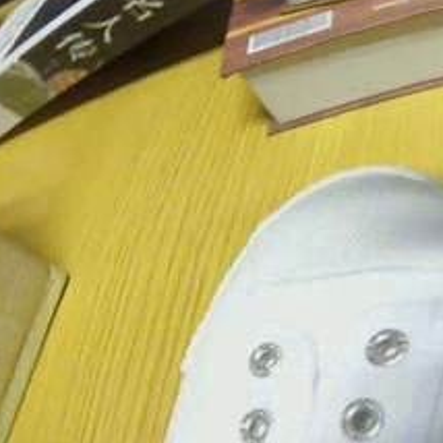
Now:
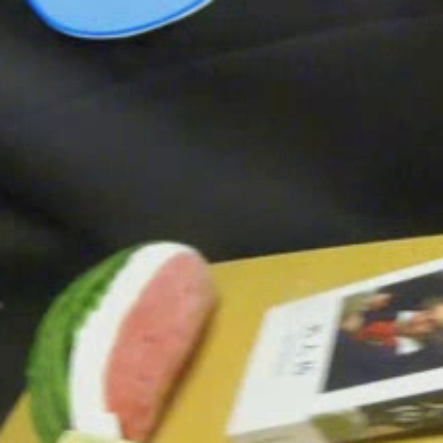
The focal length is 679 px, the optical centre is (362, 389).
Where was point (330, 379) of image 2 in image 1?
[18, 43]
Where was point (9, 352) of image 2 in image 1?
out of view
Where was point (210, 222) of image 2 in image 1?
out of view
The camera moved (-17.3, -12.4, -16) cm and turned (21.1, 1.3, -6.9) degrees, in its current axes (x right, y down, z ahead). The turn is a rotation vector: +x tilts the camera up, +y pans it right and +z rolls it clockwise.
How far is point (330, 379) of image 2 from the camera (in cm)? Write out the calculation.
In image 1: (18, 43)
Lens distortion: too large to triangulate
Depth ~ 55.1 cm
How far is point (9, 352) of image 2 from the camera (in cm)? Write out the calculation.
In image 1: out of view, so can't triangulate
Depth ~ 105.0 cm
